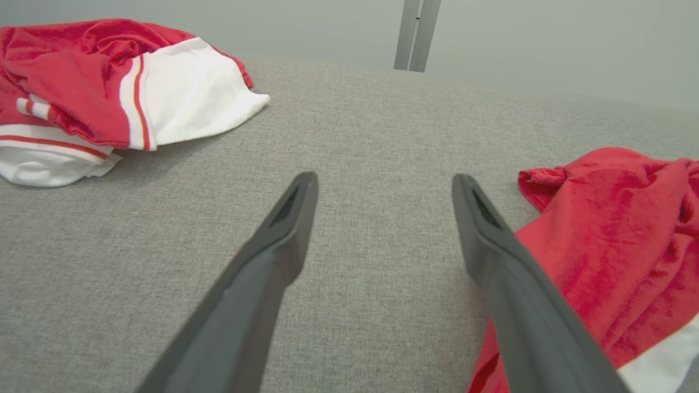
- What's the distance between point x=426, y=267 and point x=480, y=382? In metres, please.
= 0.067
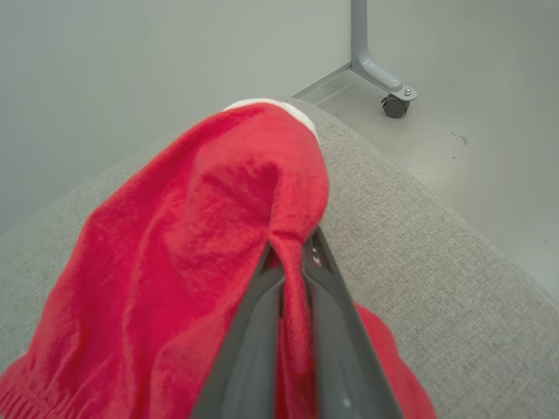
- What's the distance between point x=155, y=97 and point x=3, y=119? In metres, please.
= 0.231
